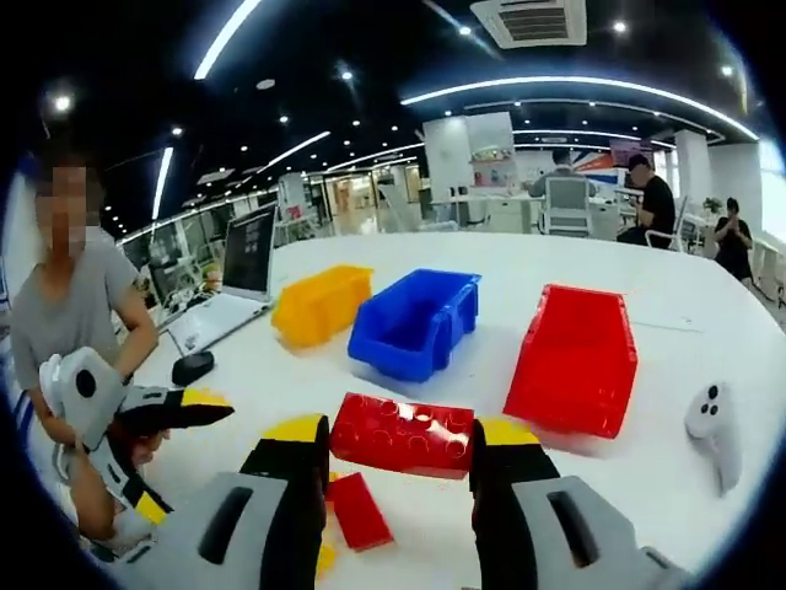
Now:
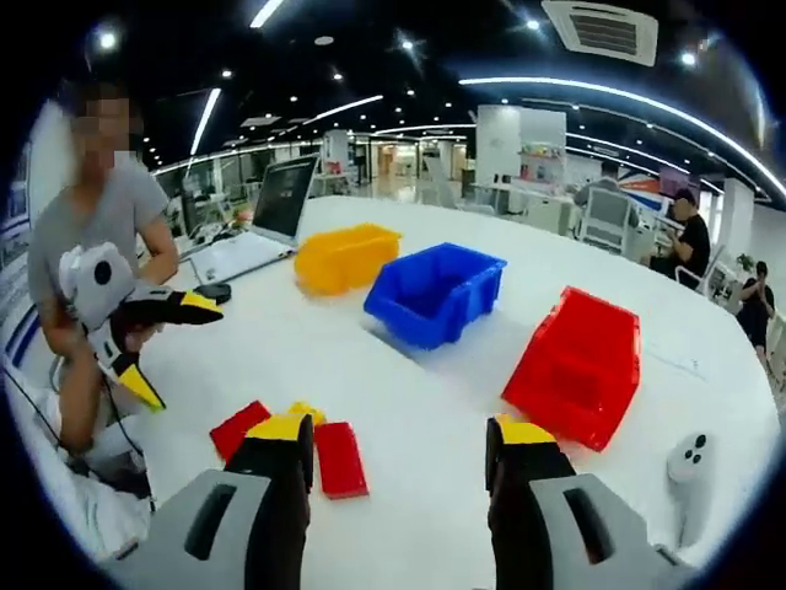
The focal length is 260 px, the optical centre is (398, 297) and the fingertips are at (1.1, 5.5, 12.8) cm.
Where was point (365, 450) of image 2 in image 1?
[380, 500]
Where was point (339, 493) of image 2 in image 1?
[363, 545]
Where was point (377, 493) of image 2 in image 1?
[401, 537]
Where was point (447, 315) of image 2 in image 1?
[433, 342]
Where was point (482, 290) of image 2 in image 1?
[462, 309]
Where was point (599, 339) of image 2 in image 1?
[589, 328]
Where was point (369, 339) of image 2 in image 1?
[359, 385]
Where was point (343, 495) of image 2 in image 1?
[367, 547]
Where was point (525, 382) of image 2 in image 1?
[523, 392]
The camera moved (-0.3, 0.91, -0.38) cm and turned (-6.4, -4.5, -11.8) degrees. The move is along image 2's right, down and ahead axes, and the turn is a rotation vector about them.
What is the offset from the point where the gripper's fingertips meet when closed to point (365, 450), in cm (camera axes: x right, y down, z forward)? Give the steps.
Match in image 1: (380, 500)
Lens distortion: too large to triangulate
Depth by eye ~ 18.7 cm
Right of the camera ~ -2.8 cm
Down from the camera ~ 12.7 cm
Offset = (right, down, depth) - fingertips = (-2.8, 12.7, 18.7) - (1.1, 5.5, 12.8) = (-3.9, 7.2, 5.9) cm
Between the fingers? no
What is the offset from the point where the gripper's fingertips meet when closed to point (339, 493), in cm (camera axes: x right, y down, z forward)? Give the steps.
Match in image 1: (363, 545)
Lens distortion: too large to triangulate
Depth by eye ~ 13.6 cm
Right of the camera ~ -4.0 cm
Down from the camera ~ 13.4 cm
Offset = (right, down, depth) - fingertips = (-4.0, 13.4, 13.6) - (1.1, 5.5, 12.8) = (-5.1, 7.9, 0.8) cm
Between the fingers? no
